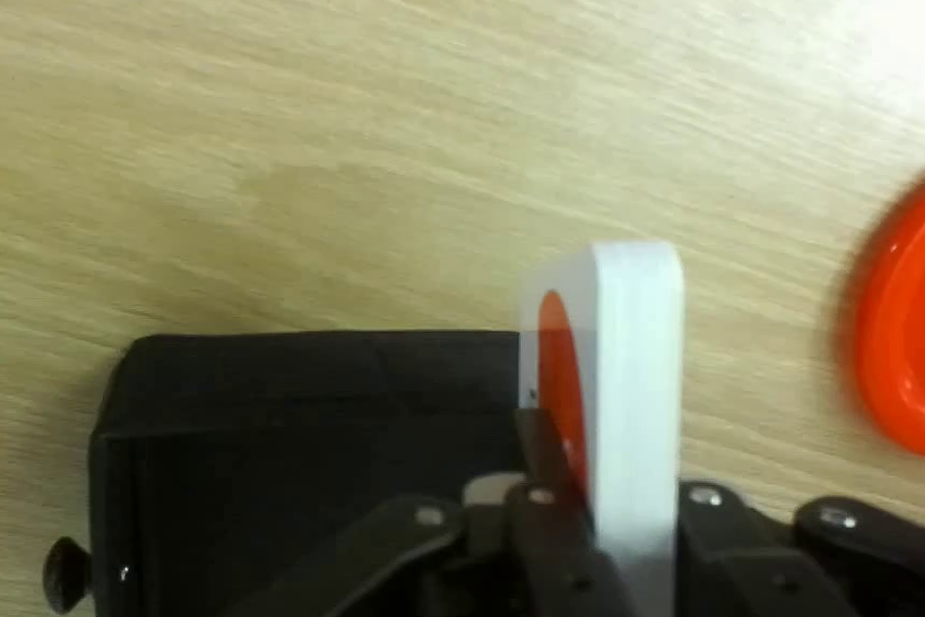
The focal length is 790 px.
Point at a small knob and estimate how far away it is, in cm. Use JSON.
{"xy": [67, 566], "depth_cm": 24.8}
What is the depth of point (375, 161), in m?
0.256
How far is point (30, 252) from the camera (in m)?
0.246
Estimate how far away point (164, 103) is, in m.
0.237
